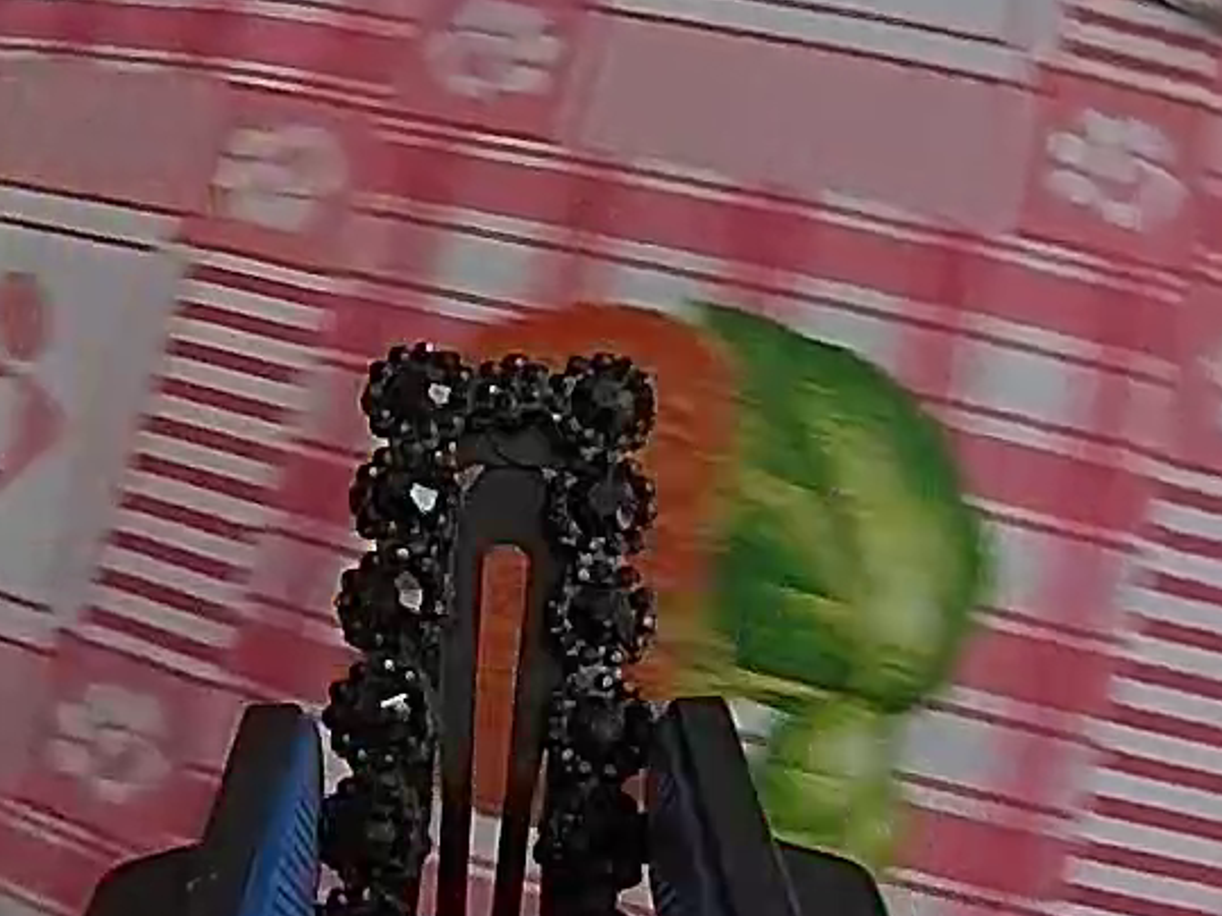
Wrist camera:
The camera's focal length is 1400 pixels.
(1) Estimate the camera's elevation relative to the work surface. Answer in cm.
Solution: ~19.8 centimetres
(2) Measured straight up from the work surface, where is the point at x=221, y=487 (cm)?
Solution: ~0.0 centimetres
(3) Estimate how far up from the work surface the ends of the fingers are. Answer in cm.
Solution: ~6.7 centimetres
